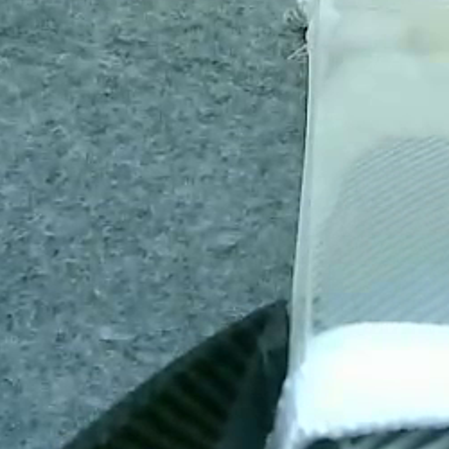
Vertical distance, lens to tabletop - 27.9 cm.
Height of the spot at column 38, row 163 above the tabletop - 0.0 cm.
